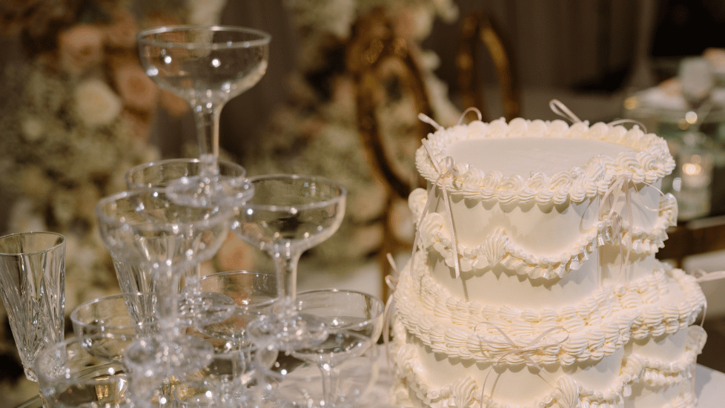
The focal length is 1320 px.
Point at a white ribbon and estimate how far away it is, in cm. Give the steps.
Pixel: (432, 200)
Endpoints: (425, 139), (457, 275)
Span in the image = sqrt((457 - 425)^2 + (275 - 139)^2) = 140 px
Physical span: about 10.8 cm
Depth = focal length * physical span / span in the image = 1320 * 10.8 / 140 = 101.8 cm
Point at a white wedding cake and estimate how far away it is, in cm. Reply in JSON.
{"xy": [546, 298], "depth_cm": 103.8}
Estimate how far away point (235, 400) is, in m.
0.876
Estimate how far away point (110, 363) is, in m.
0.946
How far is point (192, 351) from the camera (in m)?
0.856
